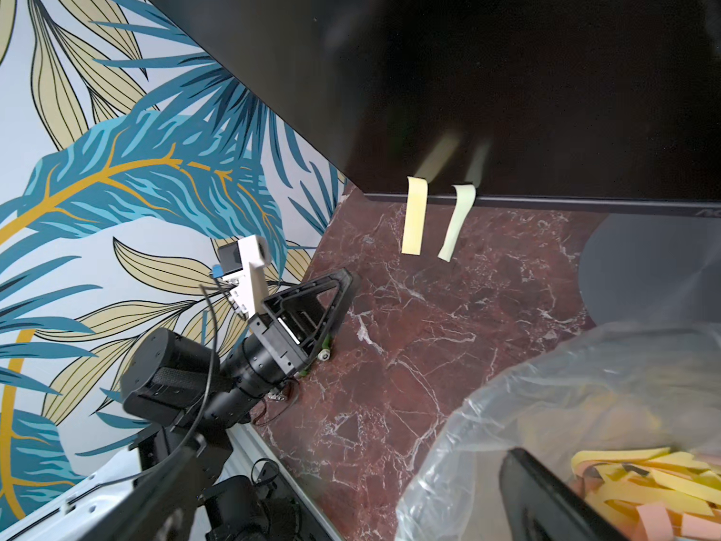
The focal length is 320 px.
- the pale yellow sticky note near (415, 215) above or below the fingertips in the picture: above
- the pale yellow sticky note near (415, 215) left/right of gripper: right
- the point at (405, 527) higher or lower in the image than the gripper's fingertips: lower
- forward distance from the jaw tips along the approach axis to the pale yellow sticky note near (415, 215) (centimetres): 25.9
